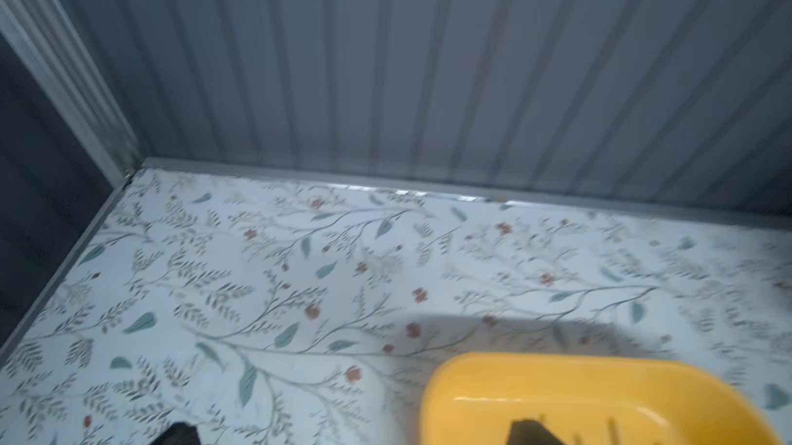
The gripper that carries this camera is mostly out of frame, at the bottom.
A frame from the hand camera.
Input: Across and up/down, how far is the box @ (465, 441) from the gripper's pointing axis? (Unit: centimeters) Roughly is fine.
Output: 10 cm to the right, 17 cm down
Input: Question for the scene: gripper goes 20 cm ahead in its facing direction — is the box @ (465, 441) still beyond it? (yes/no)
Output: No
